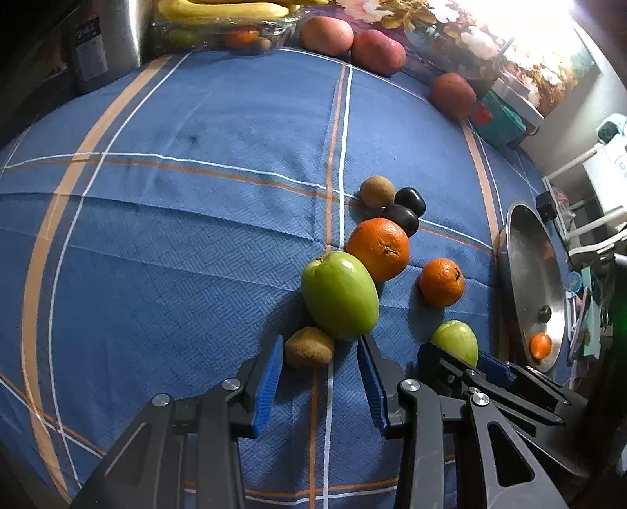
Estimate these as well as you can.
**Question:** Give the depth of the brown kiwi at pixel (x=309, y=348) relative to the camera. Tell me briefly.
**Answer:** About 11.4 centimetres.

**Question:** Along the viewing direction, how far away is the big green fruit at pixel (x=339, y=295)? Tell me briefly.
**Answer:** Roughly 11.2 centimetres.

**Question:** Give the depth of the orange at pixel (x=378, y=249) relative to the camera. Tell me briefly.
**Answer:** It's roughly 13.3 centimetres from the lens.

